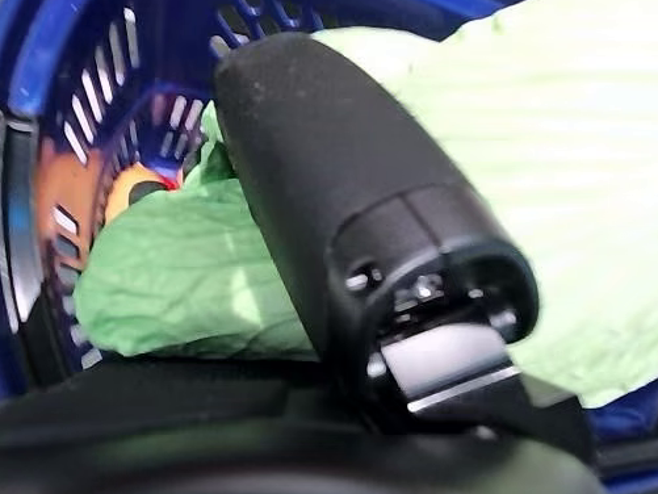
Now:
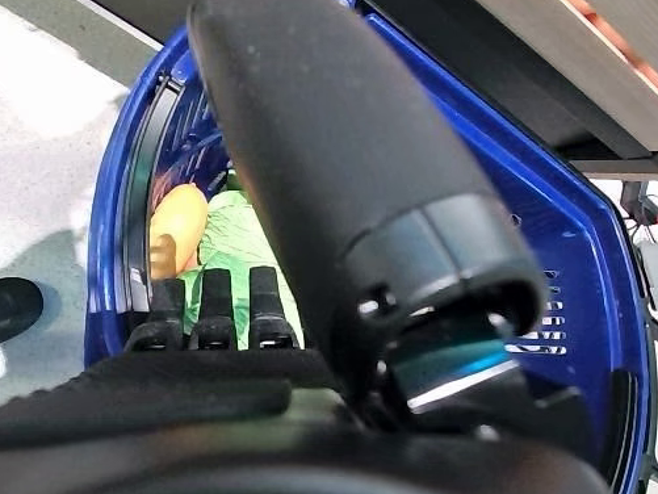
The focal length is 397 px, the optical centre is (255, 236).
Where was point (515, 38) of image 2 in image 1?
out of view
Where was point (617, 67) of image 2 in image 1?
out of view
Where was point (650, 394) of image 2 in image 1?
out of view
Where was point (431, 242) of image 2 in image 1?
moved
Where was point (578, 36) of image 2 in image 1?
out of view
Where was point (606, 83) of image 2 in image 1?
out of view
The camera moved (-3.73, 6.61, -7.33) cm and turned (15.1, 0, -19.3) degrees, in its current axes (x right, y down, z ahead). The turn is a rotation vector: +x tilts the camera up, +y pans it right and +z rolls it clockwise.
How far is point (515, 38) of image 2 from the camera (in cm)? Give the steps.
Match in image 1: out of view, so can't triangulate
Estimated depth ≈ 31.9 cm
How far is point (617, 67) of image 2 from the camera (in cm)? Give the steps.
Match in image 1: out of view, so can't triangulate
Estimated depth ≈ 29.1 cm
